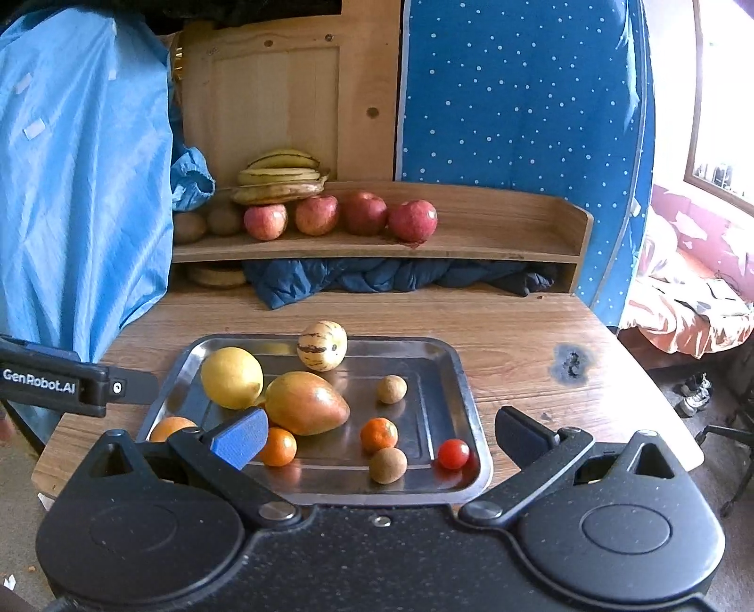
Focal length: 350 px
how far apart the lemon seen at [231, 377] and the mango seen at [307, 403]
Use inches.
3.0 in
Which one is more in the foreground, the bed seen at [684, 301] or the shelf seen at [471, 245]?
the shelf
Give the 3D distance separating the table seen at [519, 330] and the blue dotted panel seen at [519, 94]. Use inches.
14.2 in
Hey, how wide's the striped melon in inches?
2.0 in
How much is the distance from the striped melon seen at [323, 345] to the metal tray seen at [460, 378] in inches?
5.3 in
